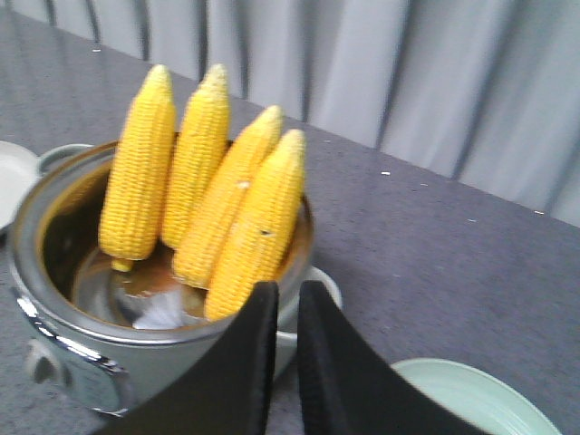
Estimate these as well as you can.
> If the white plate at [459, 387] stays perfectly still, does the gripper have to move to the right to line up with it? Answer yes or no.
Yes
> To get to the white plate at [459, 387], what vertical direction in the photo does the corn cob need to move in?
down
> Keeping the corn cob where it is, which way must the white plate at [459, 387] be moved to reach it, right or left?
left
